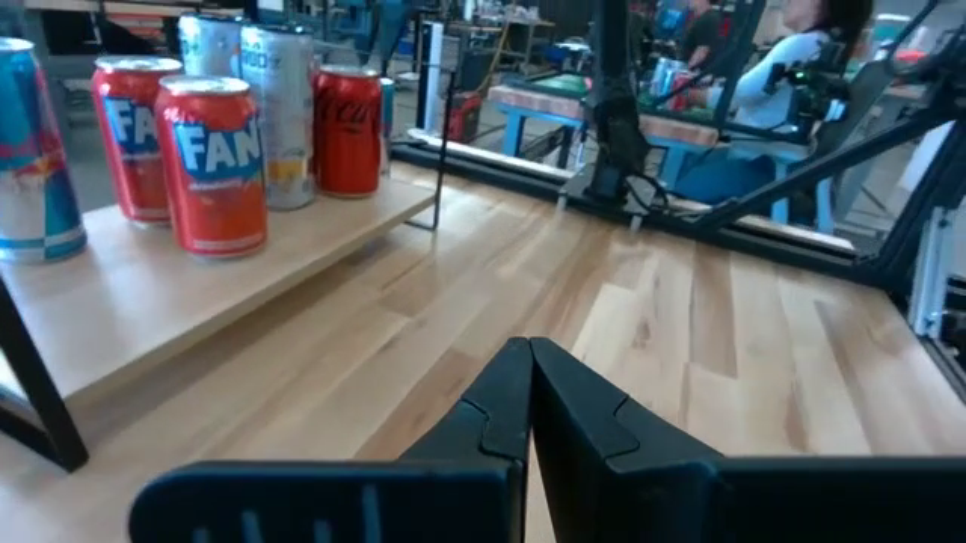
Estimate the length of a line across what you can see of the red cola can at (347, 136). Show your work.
Physical span ≈ 12.1 cm
Edge pixels: (347, 67), (347, 196)
Apparent span = 196 - 67 = 129 px
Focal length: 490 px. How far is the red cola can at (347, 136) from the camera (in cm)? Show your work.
Depth = focal length * physical span / apparent span = 490 * 12.1 / 129 = 46.0 cm
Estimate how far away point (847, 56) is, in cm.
158.7
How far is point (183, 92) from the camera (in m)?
0.304
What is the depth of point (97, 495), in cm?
23.9
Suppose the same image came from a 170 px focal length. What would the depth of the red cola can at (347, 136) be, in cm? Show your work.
Depth = focal length * physical span / apparent span = 170 * 12.1 / 129 = 15.9 cm
